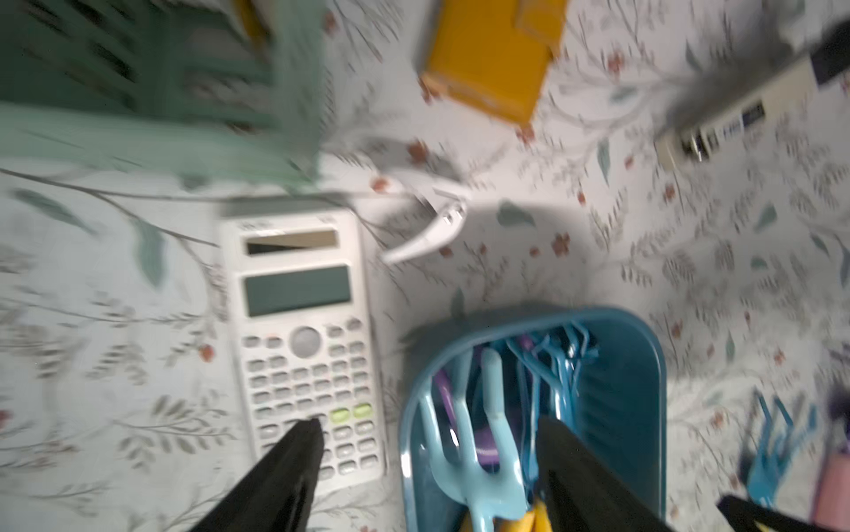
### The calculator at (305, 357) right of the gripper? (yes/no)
no

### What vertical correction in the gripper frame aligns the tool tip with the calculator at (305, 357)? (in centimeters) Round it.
down: 4

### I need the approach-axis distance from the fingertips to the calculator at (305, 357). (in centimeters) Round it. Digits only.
7

